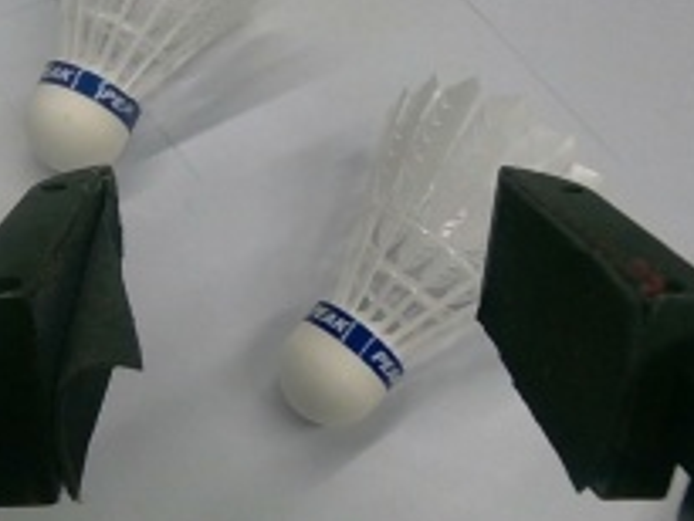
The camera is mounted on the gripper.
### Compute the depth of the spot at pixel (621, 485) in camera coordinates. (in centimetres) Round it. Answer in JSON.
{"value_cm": 9}

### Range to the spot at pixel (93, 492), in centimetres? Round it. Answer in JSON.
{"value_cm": 16}

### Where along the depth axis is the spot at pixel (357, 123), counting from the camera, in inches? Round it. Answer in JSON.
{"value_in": 9}

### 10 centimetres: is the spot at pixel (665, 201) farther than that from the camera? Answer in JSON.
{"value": true}

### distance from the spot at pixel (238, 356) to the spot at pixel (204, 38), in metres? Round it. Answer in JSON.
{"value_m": 0.08}

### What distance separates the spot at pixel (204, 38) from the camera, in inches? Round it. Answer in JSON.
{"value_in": 7}

